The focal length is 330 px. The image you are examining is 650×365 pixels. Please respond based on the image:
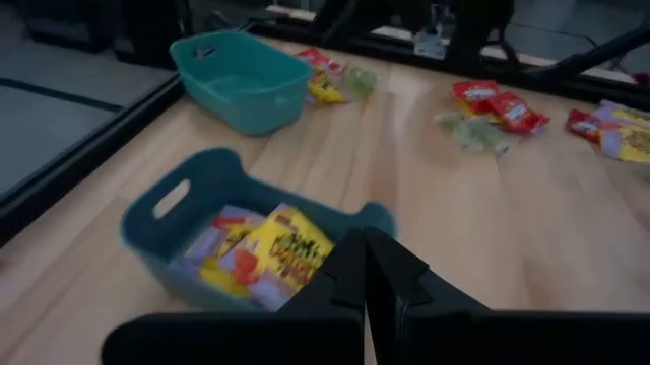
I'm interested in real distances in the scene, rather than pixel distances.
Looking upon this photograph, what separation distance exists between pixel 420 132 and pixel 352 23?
0.498 ft

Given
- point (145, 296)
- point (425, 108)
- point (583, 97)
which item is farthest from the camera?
point (583, 97)

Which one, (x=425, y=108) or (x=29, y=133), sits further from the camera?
(x=29, y=133)

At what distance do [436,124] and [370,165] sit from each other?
13.9 centimetres

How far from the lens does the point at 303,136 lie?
372 millimetres

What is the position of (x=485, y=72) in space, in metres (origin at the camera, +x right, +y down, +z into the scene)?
(0.263, -0.188, 0.541)

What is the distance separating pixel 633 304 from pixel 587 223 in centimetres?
8.6

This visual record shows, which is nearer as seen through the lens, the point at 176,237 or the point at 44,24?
the point at 176,237

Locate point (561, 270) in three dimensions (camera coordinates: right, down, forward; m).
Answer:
(0.197, 0.071, 0.275)

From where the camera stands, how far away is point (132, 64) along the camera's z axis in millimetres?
2165

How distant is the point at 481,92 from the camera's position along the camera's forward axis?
452 millimetres

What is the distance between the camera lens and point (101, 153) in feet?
0.98

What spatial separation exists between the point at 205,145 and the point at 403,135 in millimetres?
226

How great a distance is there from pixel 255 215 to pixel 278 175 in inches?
2.81

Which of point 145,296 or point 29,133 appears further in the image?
point 29,133

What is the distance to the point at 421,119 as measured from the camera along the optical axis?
432 mm

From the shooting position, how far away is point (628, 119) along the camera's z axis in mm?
454

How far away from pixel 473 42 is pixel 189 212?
19.71 inches

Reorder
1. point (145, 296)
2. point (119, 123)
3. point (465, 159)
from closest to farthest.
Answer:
point (145, 296) < point (119, 123) < point (465, 159)

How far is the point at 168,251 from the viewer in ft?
0.75

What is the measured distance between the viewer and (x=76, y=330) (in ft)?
0.65

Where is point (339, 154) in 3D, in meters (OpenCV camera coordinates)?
(0.013, -0.034, 0.356)

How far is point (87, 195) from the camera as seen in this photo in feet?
0.90
